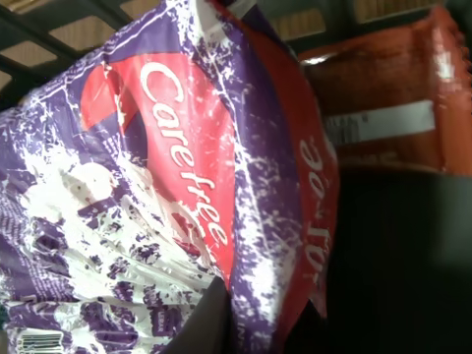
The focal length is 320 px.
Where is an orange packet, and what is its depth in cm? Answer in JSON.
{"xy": [398, 109], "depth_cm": 9.8}
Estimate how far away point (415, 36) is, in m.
0.10
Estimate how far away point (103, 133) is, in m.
0.09
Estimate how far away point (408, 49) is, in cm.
9.5
